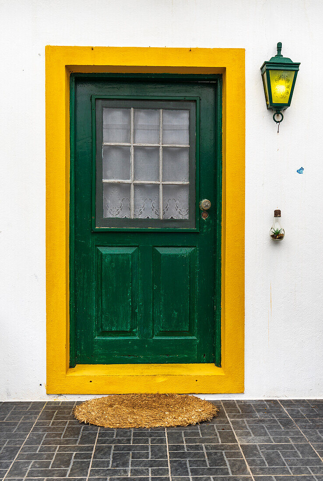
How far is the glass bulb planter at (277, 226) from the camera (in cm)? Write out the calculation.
Edge pixels: (277, 209), (277, 240)
Actual size ≈ 24.8 cm
Size in the image = 240 - 209 = 31 px
Focal length ≈ 420 px
Depth = focal length × actual size / size in the image = 420 × 24.8 / 31 = 336.0 cm
